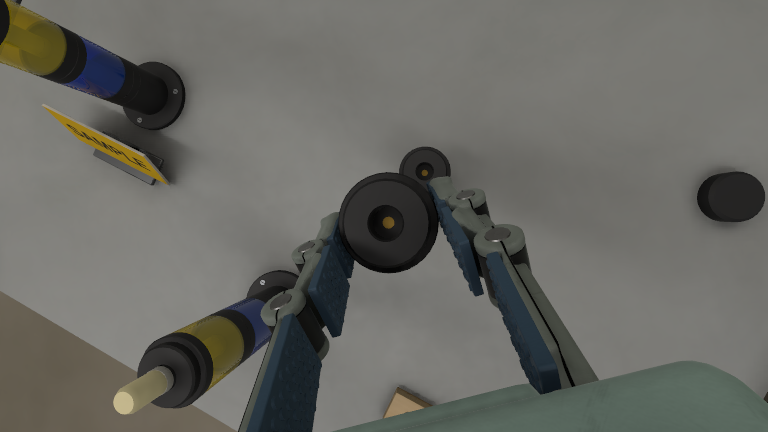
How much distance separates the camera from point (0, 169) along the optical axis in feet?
1.48

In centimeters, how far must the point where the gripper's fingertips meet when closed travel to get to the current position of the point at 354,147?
24.0

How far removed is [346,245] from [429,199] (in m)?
0.05

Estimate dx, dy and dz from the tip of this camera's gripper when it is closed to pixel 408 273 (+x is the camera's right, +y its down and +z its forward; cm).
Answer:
(2.4, 5.8, 21.2)

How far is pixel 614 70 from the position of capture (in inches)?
13.97

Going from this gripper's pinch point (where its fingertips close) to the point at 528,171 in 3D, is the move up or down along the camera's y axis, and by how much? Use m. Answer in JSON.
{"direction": "up", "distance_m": 0.057}

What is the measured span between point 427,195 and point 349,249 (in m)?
0.05

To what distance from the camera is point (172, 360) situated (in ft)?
0.72

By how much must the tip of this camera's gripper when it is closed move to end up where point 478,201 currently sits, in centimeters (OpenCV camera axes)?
(3.5, -1.4, -3.1)

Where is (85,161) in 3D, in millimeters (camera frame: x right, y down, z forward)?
(-388, -71, 434)

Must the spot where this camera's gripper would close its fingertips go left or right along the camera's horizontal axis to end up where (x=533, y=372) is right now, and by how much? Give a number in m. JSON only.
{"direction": "right", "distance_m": 0.026}

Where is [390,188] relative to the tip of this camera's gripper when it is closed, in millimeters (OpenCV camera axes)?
(-1, -21, -14)

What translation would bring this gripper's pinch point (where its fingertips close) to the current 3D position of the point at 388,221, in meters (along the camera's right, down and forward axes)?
(-0.002, -0.005, -0.001)

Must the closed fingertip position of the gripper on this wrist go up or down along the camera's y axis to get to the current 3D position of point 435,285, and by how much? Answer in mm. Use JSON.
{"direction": "down", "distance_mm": 71}

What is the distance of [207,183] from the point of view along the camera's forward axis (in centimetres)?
41.3

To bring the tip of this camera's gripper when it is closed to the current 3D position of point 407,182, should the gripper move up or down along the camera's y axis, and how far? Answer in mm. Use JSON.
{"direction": "up", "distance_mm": 24}

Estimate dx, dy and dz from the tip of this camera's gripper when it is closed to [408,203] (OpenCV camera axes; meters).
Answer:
(0.007, -0.014, -0.015)

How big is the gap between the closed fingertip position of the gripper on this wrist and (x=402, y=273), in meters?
0.22

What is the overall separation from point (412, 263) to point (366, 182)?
4.6cm

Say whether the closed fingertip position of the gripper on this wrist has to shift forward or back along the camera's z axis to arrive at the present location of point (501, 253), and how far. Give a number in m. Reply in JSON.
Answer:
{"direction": "back", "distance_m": 0.068}
